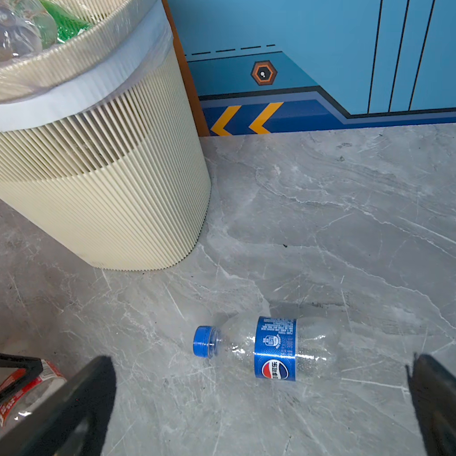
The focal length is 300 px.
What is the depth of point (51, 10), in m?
0.389
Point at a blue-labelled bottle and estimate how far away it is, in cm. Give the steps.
Position in the image: (288, 349)
Edge pixels: (193, 343), (337, 351)
Span in pixels = √((337 - 193)² + (351 - 343)²) = 144 px
True span ≈ 15.2 cm
Depth = focal length · true span / span in pixels = 300 · 15.2 / 144 = 31.7 cm
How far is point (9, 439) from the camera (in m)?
0.063
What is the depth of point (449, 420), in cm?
7.5
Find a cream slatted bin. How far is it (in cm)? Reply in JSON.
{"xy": [68, 127], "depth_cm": 25.2}
